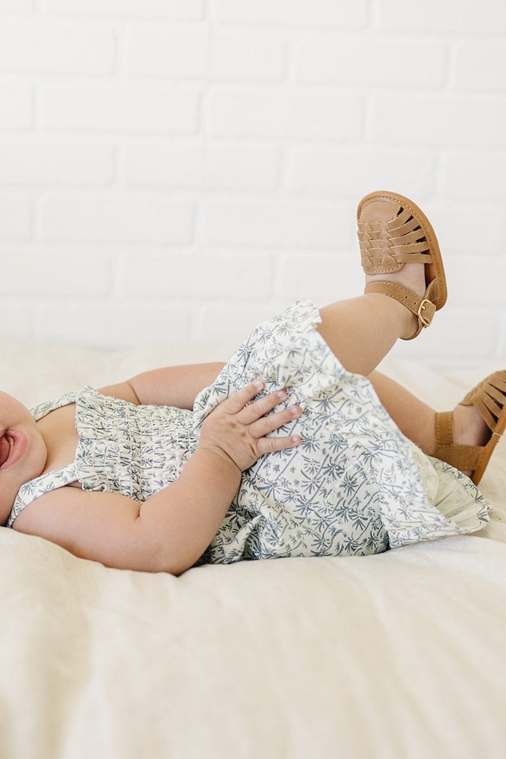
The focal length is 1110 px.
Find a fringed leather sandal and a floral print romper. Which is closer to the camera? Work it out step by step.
Fringed leather sandal: pixel (399, 248), depth ≈ 93.4 cm
Floral print romper: pixel (292, 483), depth ≈ 84.8 cm
Depths: 84.8 < 93.4
Answer: floral print romper
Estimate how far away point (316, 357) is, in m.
0.799
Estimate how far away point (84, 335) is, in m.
1.309
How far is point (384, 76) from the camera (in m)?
1.241
